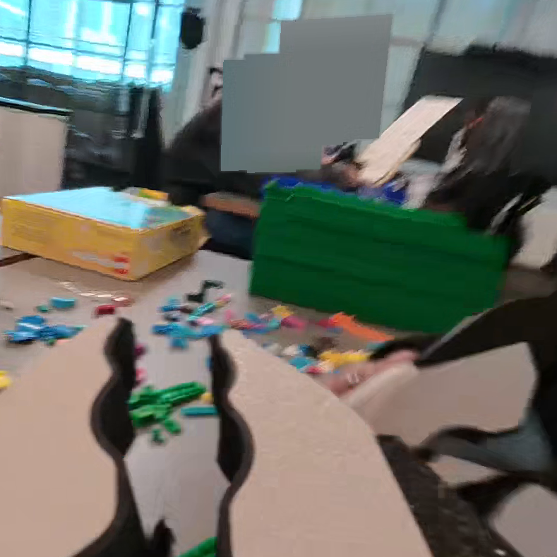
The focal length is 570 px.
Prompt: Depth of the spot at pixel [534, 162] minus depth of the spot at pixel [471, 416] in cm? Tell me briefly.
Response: Roughly 527.2cm.

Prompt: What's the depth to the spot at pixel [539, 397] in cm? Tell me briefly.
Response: Estimated at 21.2cm.

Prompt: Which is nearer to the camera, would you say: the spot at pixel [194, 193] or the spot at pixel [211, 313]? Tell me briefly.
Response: the spot at pixel [211, 313]

